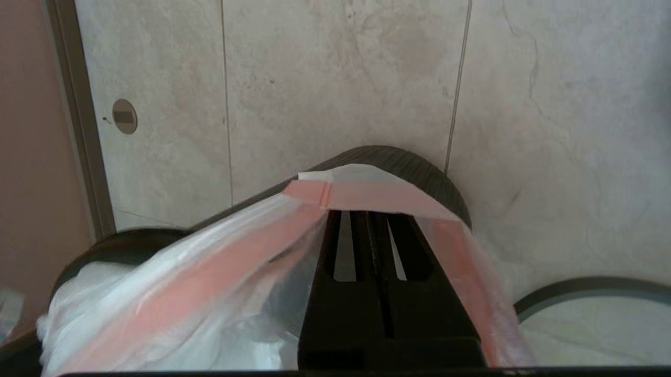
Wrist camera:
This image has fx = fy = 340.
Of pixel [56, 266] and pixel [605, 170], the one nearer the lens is pixel [605, 170].
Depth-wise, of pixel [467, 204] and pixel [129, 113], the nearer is pixel [467, 204].
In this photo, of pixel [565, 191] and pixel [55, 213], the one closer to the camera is pixel [565, 191].
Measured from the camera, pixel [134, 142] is 57 centimetres away.
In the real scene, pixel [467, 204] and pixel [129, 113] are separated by 54 centimetres, point to point.
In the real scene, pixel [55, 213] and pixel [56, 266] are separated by 10 centimetres, point to point.
